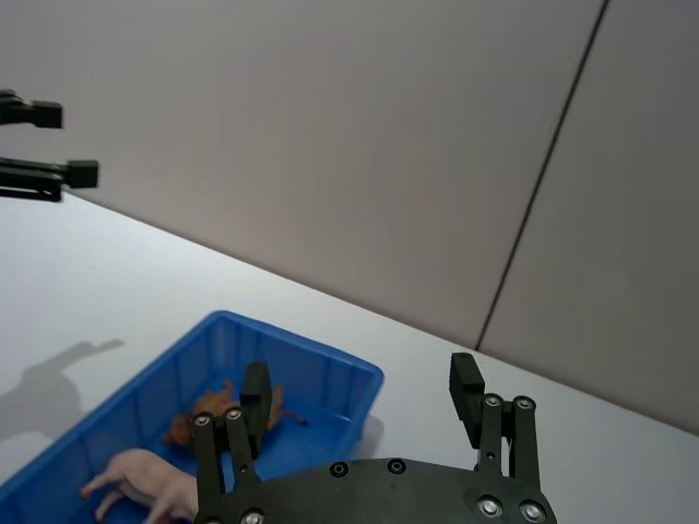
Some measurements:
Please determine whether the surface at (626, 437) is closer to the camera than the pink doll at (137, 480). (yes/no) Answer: no
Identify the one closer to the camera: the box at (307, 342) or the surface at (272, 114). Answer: the box at (307, 342)
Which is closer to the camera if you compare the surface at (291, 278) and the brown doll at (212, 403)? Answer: the brown doll at (212, 403)
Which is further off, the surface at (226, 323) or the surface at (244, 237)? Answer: the surface at (244, 237)
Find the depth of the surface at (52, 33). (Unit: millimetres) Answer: 613 millimeters
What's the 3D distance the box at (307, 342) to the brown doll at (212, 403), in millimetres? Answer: 97 millimeters
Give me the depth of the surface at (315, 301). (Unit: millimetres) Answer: 564 millimeters
